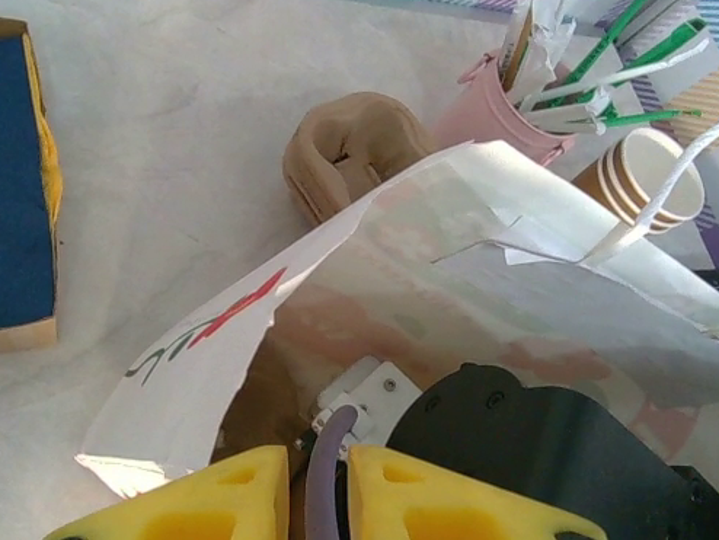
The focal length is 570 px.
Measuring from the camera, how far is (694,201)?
0.499m

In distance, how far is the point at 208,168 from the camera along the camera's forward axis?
1.437 feet

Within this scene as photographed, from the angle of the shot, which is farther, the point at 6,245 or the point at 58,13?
the point at 58,13

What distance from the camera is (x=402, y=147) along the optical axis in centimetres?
43.6

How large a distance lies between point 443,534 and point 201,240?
14.48 inches

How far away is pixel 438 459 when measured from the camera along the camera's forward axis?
175mm

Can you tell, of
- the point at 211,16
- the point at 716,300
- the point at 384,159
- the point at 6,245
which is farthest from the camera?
the point at 211,16

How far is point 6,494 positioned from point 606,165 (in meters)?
0.495

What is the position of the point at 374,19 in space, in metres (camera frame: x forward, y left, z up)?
(0.586, -0.015, 0.258)

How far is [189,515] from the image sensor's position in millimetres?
69

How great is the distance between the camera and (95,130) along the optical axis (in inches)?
16.02

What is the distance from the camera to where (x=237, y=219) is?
1.423 ft

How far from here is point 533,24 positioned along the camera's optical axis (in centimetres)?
37.5

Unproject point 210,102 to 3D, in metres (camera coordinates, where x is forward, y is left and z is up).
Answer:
(0.460, 0.123, 0.138)

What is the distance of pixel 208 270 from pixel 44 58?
20.5cm

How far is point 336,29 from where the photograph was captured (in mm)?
556

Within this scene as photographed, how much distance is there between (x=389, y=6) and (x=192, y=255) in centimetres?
37.6

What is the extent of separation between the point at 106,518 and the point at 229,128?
1.400 feet

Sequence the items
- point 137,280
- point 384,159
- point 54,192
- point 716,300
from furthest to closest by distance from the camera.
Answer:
point 384,159 → point 137,280 → point 54,192 → point 716,300

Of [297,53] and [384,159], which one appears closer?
[384,159]

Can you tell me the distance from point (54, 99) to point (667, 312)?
1.341 ft

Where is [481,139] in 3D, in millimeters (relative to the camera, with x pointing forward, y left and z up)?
(480, -100, 108)

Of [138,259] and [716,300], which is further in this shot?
[138,259]
